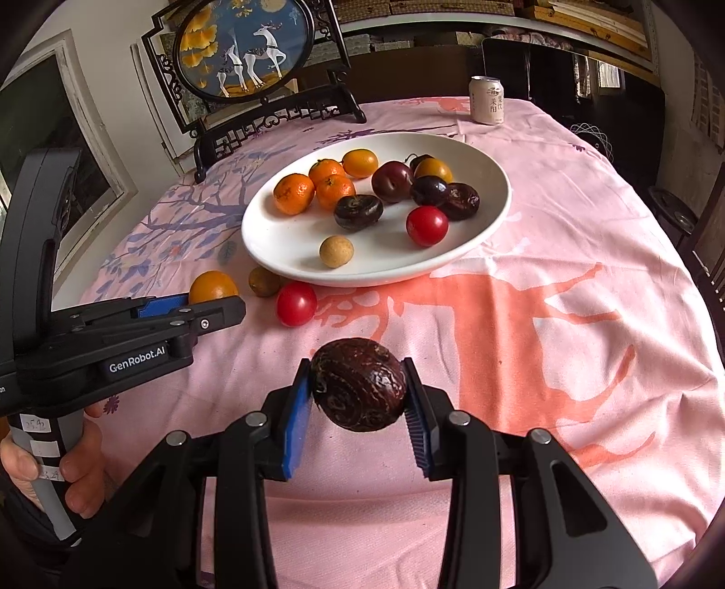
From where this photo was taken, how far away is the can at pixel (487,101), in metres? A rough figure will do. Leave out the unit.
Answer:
0.35
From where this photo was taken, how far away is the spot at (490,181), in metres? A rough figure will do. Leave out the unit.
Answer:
0.22
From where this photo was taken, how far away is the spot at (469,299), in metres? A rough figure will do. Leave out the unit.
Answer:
0.18
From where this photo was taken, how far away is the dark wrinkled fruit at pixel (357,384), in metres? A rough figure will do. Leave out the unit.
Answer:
0.09
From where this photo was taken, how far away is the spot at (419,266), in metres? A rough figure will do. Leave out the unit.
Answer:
0.16
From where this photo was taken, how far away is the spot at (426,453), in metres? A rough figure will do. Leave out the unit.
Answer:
0.07
